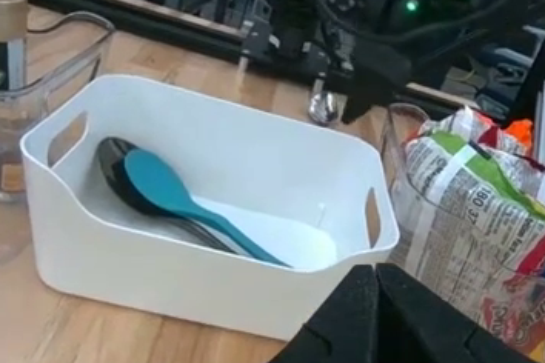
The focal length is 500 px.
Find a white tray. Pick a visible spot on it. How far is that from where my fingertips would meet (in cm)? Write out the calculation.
Where the fingertips would meet: at (380, 287), depth ≈ 11.0 cm
White tray: at (208, 171), depth ≈ 38.6 cm
Forward = object depth - fingertip depth = 38.6 - 11.0 = 27.6 cm
Right of the fingertips ≈ -10.7 cm
Down from the fingertips ≈ -4.1 cm
Straight-line distance = √(forward² + right² + down²) = √(27.6² + (-10.7)² + (-4.1)²) = 29.9 cm
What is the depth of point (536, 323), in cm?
30.3
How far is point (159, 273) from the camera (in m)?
0.269
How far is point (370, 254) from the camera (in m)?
0.269
